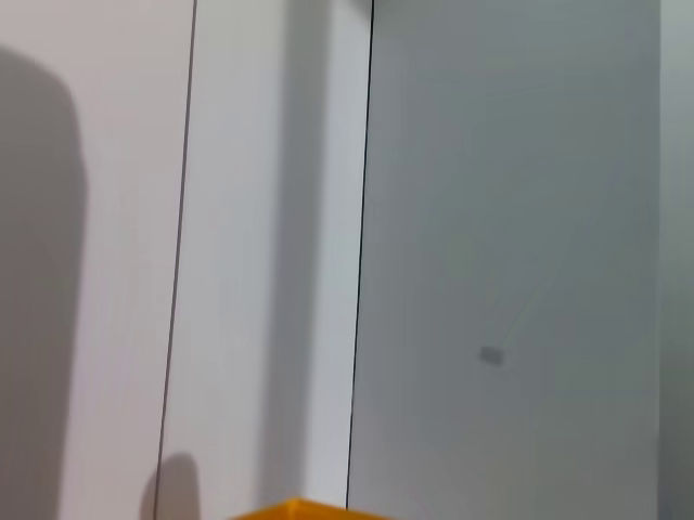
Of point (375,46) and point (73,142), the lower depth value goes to point (73,142).
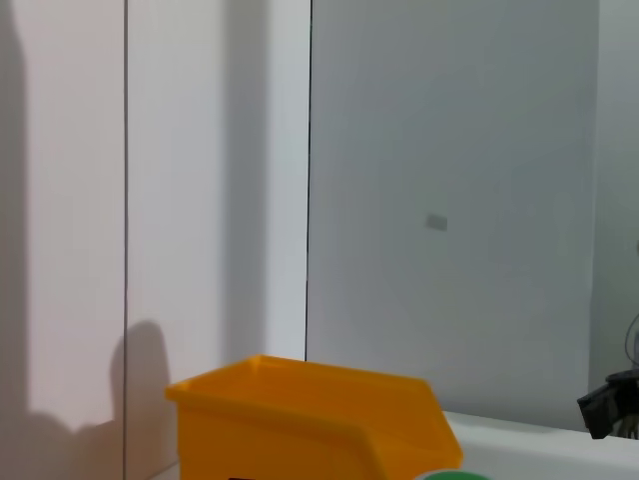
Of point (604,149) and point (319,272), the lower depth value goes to point (319,272).
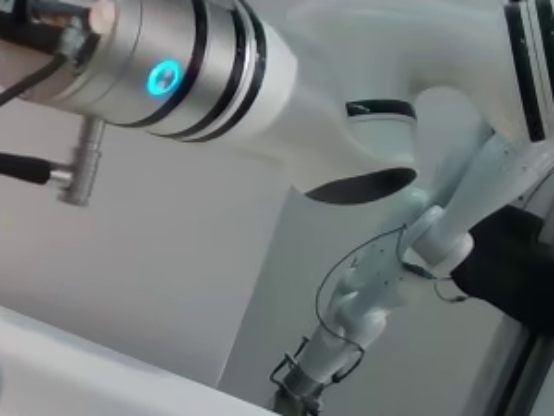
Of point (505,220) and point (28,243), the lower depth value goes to point (28,243).
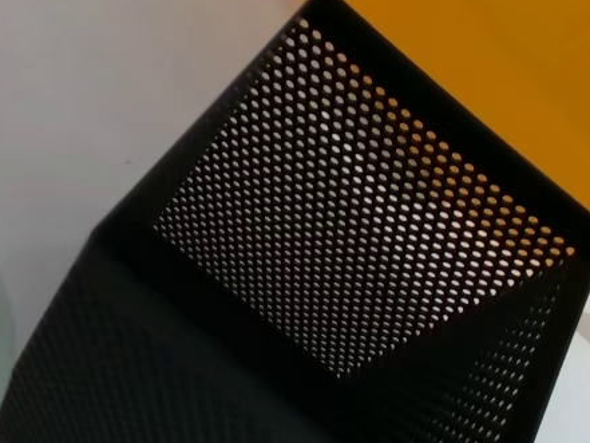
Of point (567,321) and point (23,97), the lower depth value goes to point (567,321).
